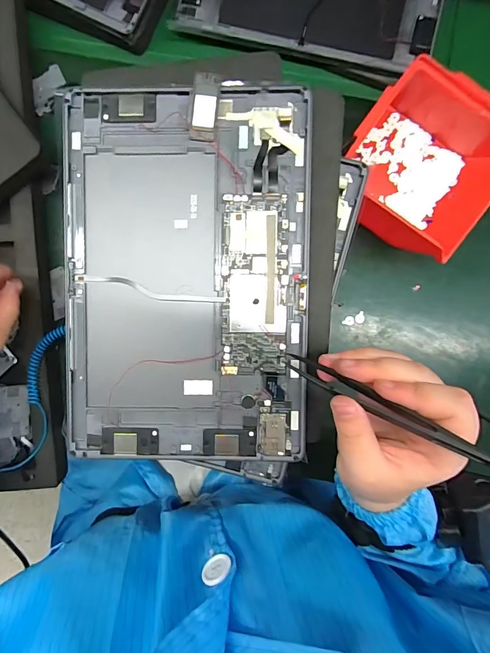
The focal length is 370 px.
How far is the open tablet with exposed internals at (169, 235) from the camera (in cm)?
25.9
